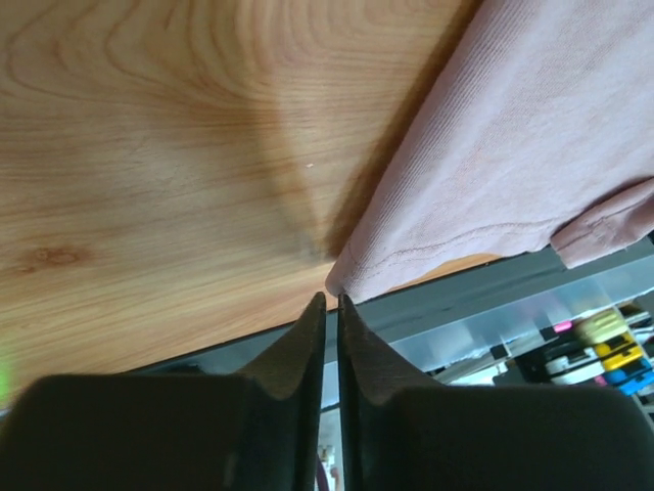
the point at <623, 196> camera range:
6.7 in
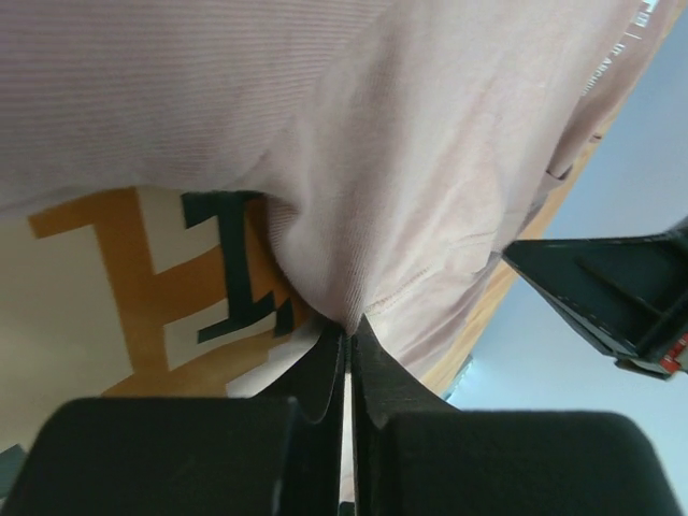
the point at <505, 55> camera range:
4.8 in
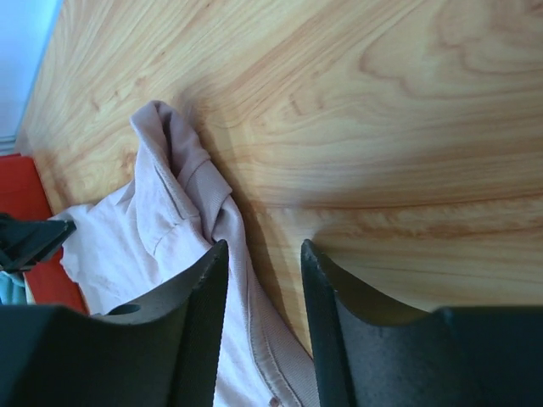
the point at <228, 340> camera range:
8.0 in
